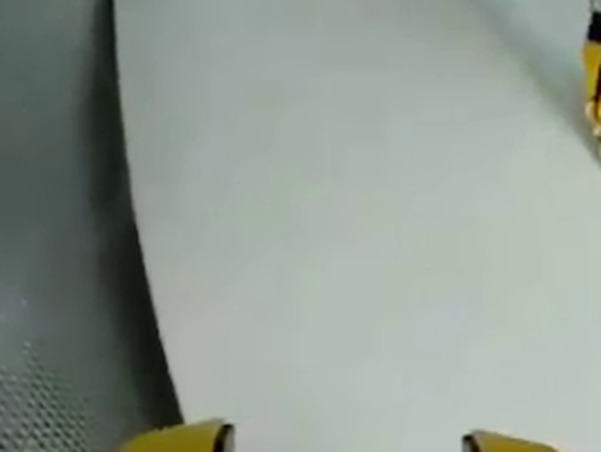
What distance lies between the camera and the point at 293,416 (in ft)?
0.488

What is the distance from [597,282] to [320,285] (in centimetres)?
14.7

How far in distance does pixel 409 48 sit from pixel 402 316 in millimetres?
170

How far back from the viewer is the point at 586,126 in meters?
0.283

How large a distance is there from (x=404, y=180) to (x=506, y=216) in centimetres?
5.5

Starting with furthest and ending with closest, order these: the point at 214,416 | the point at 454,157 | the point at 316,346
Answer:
1. the point at 454,157
2. the point at 316,346
3. the point at 214,416

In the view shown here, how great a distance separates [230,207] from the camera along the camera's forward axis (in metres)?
0.184

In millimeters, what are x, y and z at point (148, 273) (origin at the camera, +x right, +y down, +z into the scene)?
(-53, 17, 162)

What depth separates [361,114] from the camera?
22.8cm

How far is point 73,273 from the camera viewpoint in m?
0.156

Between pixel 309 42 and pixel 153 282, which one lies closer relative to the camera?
pixel 153 282

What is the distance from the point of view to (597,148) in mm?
272

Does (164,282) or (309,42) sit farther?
(309,42)

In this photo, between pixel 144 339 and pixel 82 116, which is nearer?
pixel 144 339

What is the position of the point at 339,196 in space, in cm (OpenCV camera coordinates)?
(1.6, -1.2, 19.9)

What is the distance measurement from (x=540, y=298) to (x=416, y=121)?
0.107 m

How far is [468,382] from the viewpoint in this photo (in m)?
0.168

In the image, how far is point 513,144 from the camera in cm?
24.7

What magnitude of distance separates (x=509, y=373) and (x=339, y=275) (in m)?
0.080

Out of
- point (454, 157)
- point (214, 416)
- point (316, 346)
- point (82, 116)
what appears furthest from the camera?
point (454, 157)

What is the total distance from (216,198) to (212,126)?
0.037 meters

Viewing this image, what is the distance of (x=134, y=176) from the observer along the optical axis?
0.590ft

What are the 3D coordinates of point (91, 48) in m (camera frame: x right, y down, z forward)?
(-0.107, -0.088, 0.215)
